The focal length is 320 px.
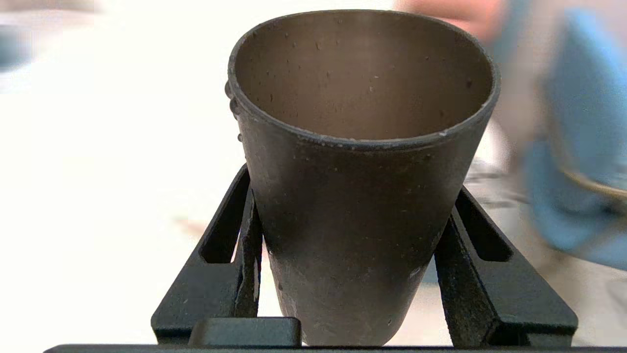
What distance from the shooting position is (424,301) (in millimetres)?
261

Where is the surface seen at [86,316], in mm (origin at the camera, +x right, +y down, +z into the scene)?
(-186, 111, 259)

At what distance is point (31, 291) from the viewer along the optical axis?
0.916ft

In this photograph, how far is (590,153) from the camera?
1.890 ft

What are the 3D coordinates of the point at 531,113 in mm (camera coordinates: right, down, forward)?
(734, -229, 1065)

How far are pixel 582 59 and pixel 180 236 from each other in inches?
29.41

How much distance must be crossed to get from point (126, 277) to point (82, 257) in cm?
5.9

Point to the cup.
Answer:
[365,186]

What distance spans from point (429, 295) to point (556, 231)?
0.652 metres

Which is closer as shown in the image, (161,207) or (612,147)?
(161,207)

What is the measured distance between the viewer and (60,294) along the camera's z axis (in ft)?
0.904

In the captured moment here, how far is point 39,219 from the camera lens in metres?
0.348

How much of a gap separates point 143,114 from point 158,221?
24.7 cm

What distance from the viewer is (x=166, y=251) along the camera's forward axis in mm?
307

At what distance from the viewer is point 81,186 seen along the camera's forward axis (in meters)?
0.390

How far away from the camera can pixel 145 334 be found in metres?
0.250

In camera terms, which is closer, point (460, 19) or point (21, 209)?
point (21, 209)

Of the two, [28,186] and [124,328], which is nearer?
[124,328]
